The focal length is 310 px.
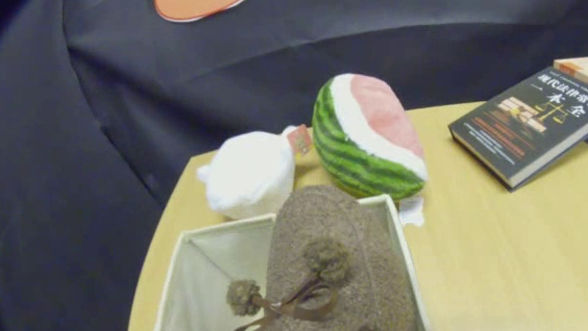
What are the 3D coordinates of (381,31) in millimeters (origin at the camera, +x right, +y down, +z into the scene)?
(162, -346, 611)

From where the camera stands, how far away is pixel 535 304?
0.215m

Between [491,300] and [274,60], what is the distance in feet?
2.198

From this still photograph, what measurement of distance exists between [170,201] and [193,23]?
1.512ft

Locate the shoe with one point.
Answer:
(329, 279)

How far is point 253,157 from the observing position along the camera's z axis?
438 mm

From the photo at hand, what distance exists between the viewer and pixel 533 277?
24.2cm

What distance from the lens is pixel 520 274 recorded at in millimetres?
254

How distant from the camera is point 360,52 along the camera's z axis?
25.46 inches

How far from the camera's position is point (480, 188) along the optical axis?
393 millimetres

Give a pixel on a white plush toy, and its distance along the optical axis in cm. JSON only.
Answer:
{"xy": [250, 173], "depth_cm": 42.3}

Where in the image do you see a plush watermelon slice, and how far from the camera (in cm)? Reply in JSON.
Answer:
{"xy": [367, 137], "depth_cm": 37.3}

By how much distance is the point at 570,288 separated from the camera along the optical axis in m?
0.208

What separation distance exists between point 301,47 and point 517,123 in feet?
1.590

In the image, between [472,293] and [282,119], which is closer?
[472,293]

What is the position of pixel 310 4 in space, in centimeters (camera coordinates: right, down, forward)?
(-0.4, -40.3, 59.8)

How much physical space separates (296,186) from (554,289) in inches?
16.65

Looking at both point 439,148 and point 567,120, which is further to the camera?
point 439,148

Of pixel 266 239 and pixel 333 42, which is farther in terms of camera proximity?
pixel 333 42

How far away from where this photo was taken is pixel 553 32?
51.1 centimetres
